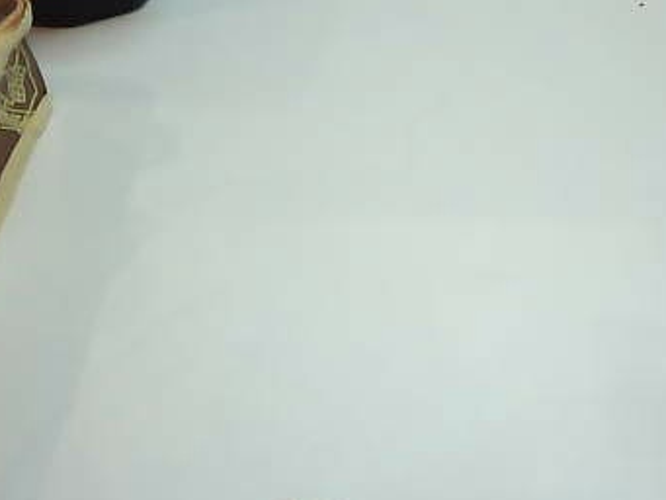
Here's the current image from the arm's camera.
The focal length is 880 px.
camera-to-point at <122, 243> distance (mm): 313
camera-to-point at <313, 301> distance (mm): 289
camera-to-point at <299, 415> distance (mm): 256
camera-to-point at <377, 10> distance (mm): 446
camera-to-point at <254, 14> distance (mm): 445
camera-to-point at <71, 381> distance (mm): 268
